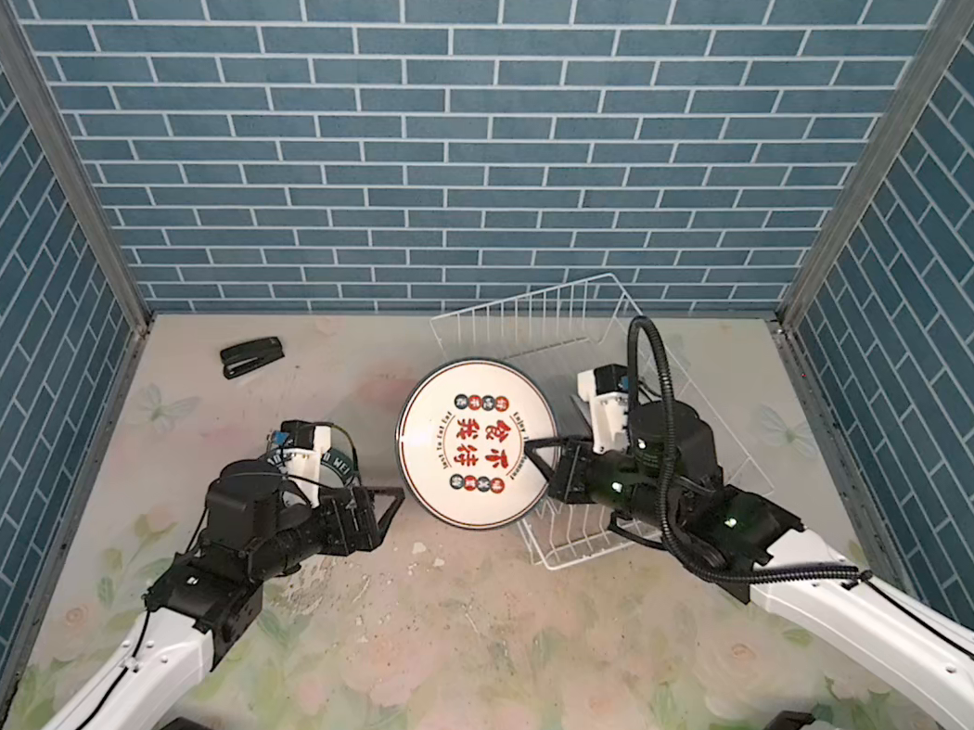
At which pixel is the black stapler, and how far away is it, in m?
(258, 352), 1.147 m
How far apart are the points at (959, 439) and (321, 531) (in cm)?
80.9
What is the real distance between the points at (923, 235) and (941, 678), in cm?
71.8
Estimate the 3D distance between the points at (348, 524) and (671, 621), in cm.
46.2
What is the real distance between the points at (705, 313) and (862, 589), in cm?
84.8
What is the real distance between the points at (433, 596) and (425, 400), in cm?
27.9
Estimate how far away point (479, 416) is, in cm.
80.3
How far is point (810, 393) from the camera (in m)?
1.192
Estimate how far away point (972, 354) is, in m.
0.853
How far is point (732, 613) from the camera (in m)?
0.895
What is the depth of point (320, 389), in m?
1.127
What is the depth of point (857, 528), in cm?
99.6
